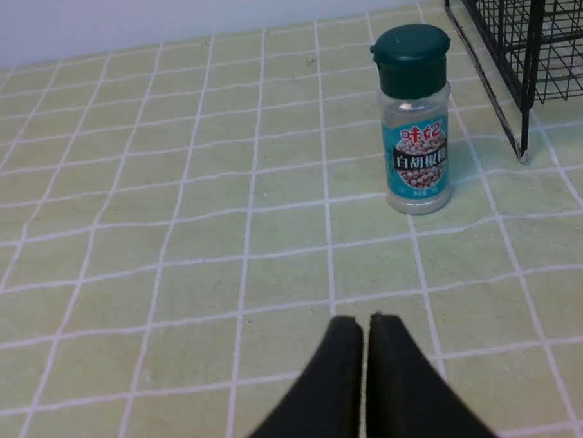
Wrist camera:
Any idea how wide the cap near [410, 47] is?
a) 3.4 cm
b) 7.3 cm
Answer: a
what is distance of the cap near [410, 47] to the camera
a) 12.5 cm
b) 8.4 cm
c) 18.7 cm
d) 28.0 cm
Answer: d
